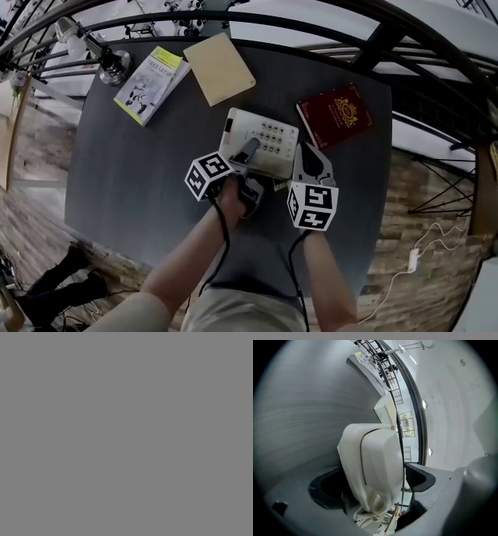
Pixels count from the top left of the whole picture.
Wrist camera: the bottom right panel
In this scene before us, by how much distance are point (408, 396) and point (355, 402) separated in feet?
22.871

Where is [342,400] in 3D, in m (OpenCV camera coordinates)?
(-0.062, -0.070, 0.090)

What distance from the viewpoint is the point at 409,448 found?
642.1 centimetres

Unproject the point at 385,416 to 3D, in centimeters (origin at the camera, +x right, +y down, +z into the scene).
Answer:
(3.6, -8.4, 21.6)

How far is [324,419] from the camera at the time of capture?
63mm

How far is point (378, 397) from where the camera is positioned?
0.848 feet

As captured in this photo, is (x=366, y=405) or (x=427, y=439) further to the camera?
(x=427, y=439)

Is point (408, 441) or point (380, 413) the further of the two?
point (408, 441)

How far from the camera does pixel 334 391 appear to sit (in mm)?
72

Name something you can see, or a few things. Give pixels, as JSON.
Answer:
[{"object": "cream handset", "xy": [375, 455]}]

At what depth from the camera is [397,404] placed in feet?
19.329

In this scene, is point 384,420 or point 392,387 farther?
point 392,387

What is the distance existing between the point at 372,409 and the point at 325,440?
0.167m

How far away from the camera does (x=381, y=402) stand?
21.0 centimetres

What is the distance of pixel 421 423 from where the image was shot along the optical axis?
402mm

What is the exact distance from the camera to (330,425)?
7.1 centimetres

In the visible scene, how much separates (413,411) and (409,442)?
12.123 feet

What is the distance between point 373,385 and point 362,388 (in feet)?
0.384
